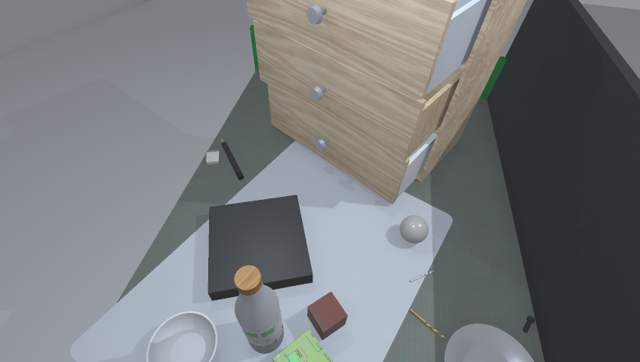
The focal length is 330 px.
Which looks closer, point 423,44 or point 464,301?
point 423,44

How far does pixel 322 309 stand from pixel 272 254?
0.456 ft

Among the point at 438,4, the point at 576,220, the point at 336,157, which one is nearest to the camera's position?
the point at 438,4

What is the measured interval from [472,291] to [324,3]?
1.859 ft

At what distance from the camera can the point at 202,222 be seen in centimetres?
69.1

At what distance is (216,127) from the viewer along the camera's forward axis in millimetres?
2291

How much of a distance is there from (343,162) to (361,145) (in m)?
0.089

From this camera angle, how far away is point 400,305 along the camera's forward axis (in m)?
0.592

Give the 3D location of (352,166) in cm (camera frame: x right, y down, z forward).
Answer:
(7.5, -3.3, 74.4)

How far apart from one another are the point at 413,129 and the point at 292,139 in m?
0.399

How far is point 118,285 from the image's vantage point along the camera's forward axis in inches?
61.18

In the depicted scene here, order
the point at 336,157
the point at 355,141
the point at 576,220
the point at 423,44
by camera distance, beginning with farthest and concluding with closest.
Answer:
the point at 336,157
the point at 355,141
the point at 576,220
the point at 423,44

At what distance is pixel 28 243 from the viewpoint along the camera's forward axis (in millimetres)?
1679

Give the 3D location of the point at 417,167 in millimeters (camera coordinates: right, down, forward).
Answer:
(217, -31, 726)

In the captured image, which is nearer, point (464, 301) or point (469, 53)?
point (469, 53)

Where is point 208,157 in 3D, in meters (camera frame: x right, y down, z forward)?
(-0.272, -0.056, 0.799)

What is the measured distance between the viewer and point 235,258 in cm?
60.2

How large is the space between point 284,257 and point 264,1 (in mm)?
467

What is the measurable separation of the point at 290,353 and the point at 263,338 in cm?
4.4

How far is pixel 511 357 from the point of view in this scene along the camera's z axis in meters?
0.535

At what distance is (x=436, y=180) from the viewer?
2.584 feet

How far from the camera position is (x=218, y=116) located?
2.370 metres
